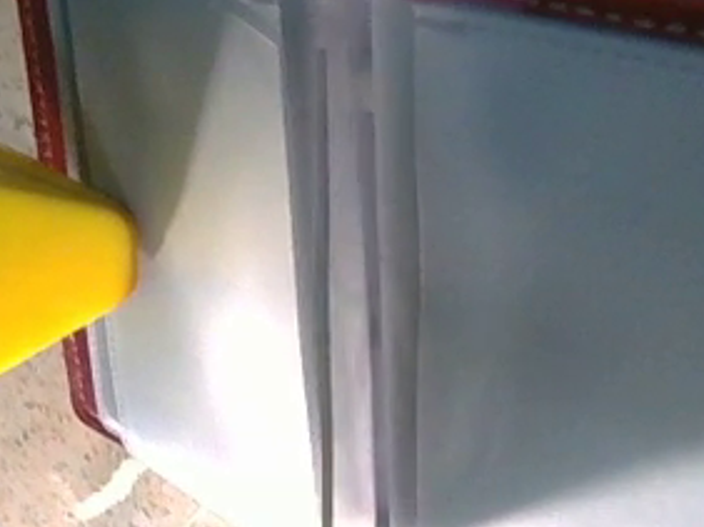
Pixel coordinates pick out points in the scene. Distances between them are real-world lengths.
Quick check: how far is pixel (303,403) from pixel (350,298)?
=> 0.026 m
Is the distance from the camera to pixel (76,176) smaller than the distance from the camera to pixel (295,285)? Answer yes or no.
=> no
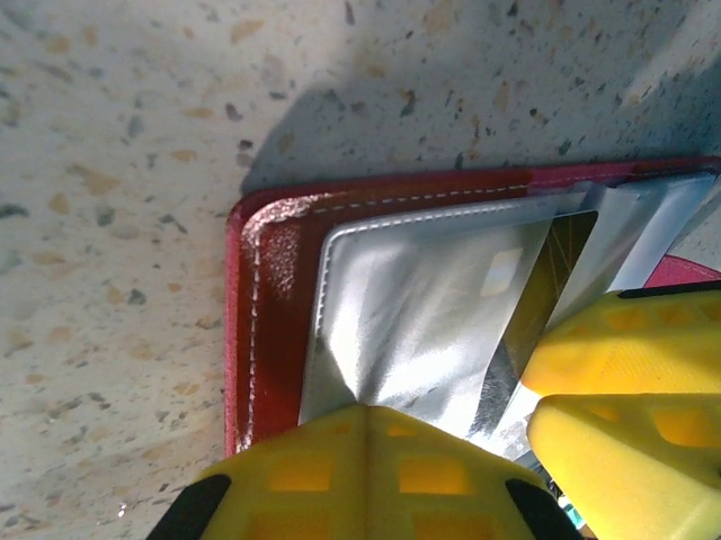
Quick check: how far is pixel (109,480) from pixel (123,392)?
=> 0.021 m
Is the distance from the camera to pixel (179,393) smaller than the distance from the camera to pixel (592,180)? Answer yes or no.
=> yes
